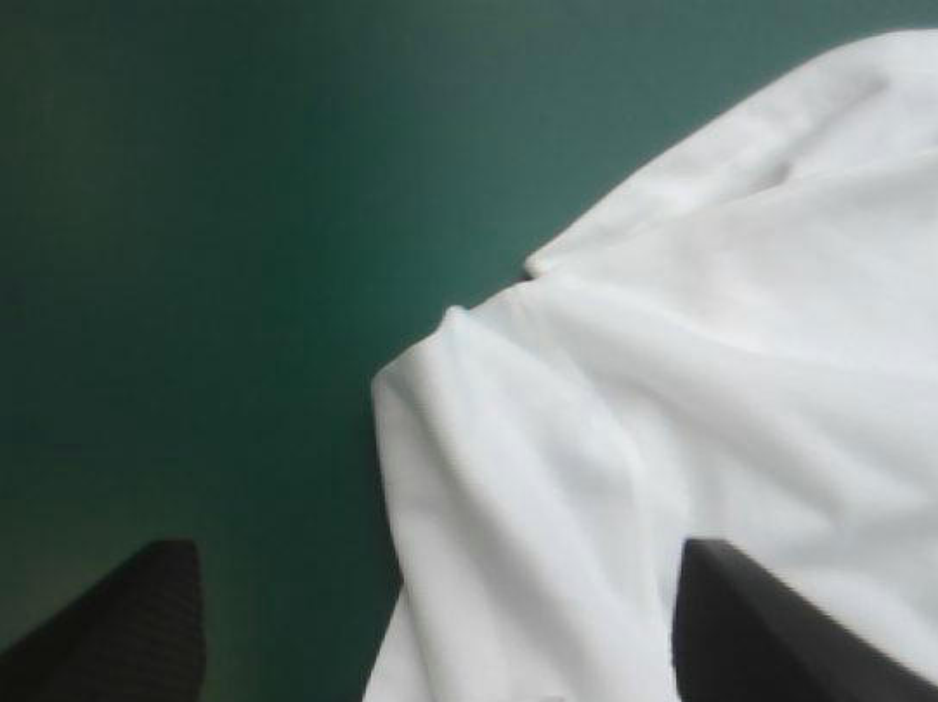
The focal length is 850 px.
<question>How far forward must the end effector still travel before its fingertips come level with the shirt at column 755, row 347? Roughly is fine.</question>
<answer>16 cm ahead.</answer>
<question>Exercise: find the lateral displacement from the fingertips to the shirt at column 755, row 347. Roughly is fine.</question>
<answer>Should be 10 cm right.</answer>
